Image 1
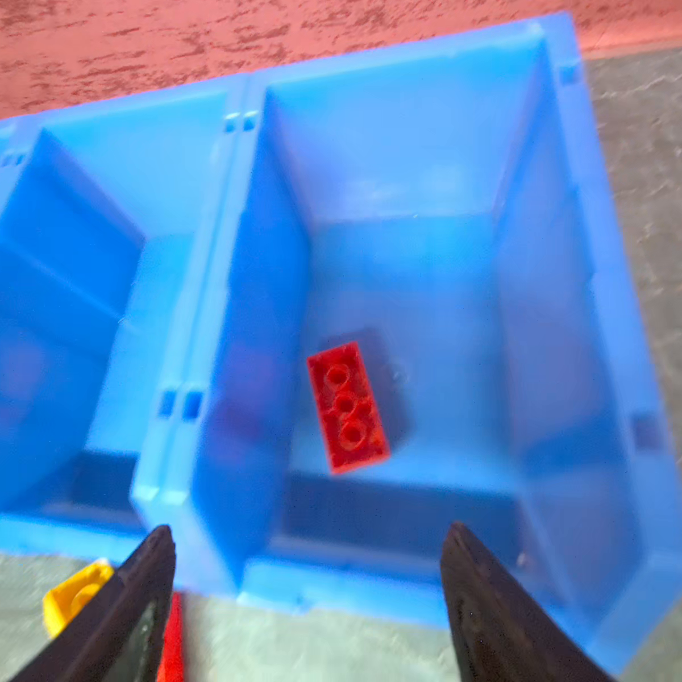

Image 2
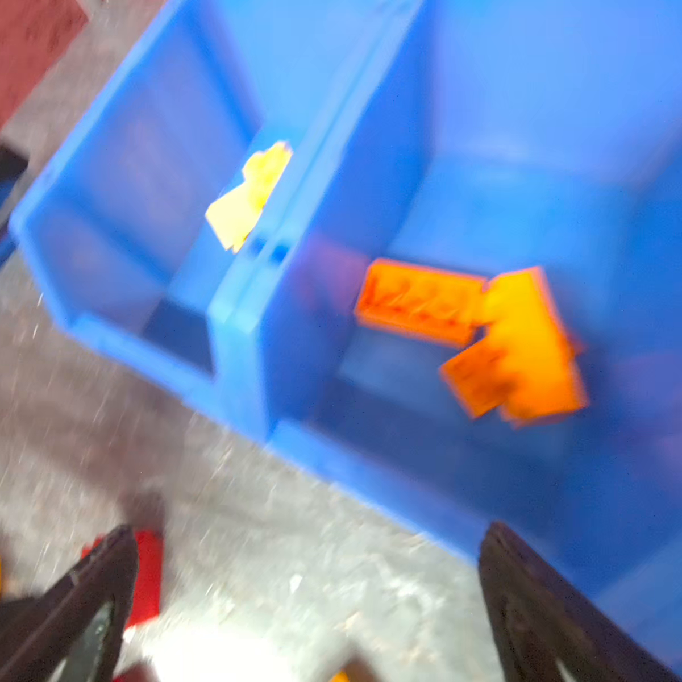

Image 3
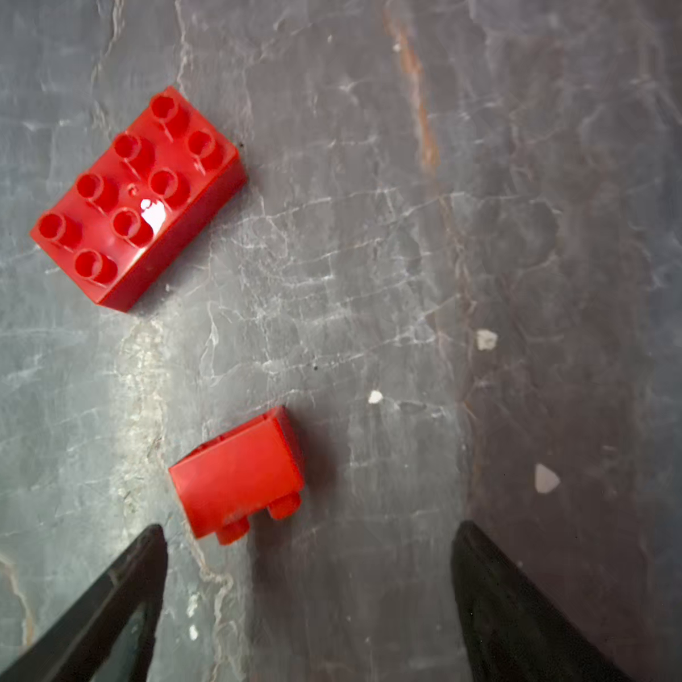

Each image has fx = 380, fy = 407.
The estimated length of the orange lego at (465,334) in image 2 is 66 mm.
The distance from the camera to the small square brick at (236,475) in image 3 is 101 mm.
